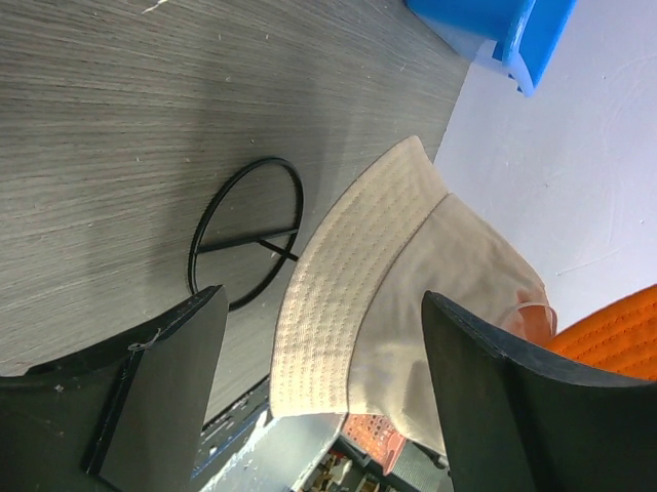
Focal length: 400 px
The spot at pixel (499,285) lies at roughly 9.0in from the camera.
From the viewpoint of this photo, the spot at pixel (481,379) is 3.6in away.
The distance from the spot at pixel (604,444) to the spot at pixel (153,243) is 9.9in.
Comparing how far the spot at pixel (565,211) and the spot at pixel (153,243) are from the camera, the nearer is the spot at pixel (153,243).
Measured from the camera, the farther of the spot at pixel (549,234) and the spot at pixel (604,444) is the spot at pixel (549,234).
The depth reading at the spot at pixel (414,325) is 9.1in.
